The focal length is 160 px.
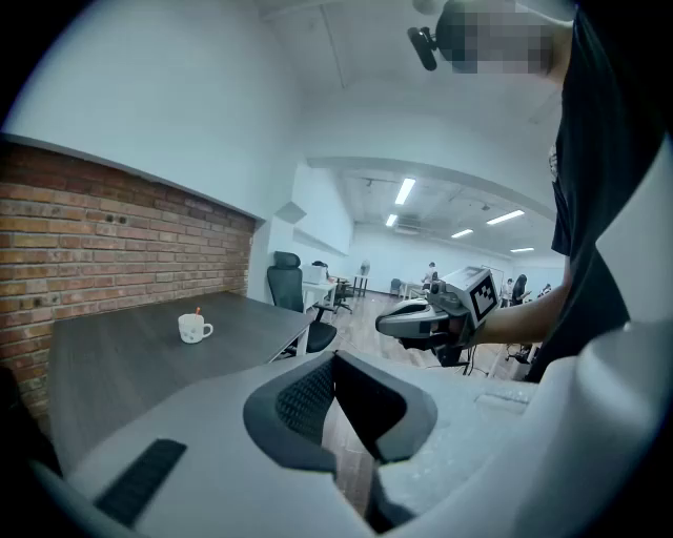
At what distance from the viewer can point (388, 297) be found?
5.211m

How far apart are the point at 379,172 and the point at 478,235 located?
4636 mm

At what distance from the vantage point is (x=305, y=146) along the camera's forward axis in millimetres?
1442

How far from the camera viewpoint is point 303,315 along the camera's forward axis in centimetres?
102.9

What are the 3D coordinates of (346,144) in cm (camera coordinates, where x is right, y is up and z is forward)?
(10.9, 127.1, 137.1)

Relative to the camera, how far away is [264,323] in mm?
811

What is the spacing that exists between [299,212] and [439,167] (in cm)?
149.5

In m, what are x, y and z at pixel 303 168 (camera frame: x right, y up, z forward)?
(-0.333, 1.033, 1.455)

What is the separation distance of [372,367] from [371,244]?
555.6 centimetres

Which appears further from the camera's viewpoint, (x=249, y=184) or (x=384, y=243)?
(x=384, y=243)

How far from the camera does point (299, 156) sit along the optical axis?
1353 millimetres

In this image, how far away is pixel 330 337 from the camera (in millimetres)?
1480

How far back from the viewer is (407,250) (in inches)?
204.17

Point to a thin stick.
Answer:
[198, 311]

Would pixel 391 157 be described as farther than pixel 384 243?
No

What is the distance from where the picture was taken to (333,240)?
3.858m

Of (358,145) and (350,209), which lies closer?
(358,145)

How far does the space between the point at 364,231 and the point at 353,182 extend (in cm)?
207.9
